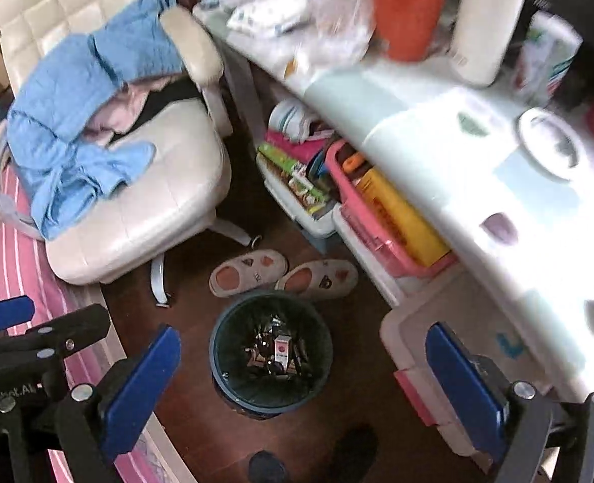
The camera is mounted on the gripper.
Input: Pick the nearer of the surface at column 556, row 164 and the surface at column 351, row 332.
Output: The surface at column 556, row 164
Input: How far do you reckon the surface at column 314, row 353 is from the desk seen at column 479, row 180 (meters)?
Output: 0.536 m
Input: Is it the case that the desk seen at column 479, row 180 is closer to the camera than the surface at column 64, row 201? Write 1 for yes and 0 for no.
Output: 1
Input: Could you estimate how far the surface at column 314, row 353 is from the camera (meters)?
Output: 0.675 m
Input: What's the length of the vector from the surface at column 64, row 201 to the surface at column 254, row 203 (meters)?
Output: 0.656 m
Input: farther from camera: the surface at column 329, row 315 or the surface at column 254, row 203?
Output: The surface at column 254, row 203
